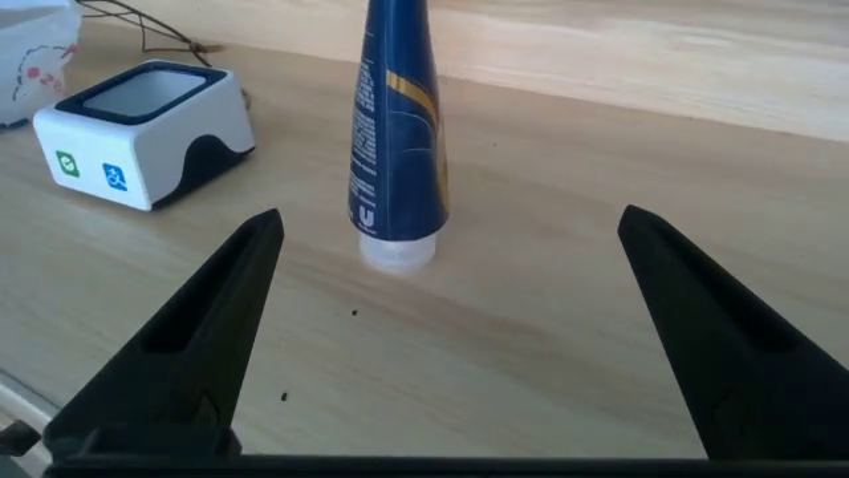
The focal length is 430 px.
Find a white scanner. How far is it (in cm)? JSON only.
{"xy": [139, 133], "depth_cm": 27.4}
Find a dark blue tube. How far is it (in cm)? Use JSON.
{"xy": [395, 133], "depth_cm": 19.9}
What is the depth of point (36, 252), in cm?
26.7
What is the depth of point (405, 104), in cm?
19.3
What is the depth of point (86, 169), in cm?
29.7
